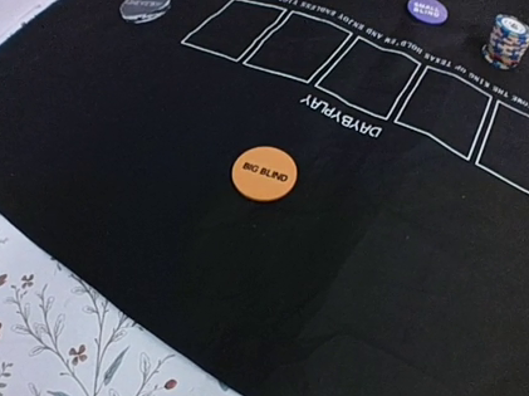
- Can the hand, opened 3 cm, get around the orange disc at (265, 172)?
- no
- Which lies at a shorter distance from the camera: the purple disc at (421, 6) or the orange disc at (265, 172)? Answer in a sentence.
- In the comparison between the purple disc at (421, 6) and the orange disc at (265, 172), the closer to the camera is the orange disc.
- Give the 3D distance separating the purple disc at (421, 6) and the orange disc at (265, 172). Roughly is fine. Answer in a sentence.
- The purple disc at (421, 6) and the orange disc at (265, 172) are 30 cm apart.
